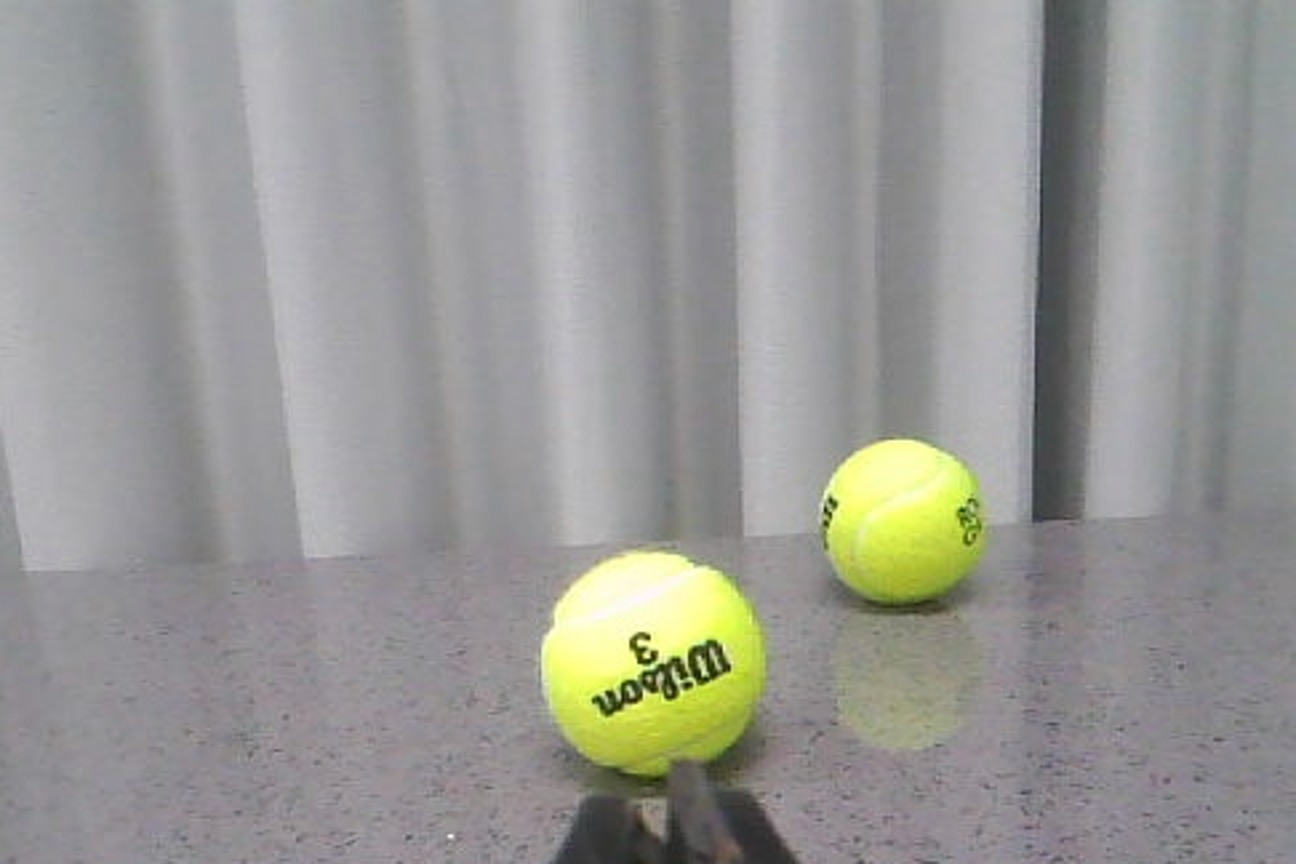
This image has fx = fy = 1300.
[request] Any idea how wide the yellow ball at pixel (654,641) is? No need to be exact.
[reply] 66 millimeters
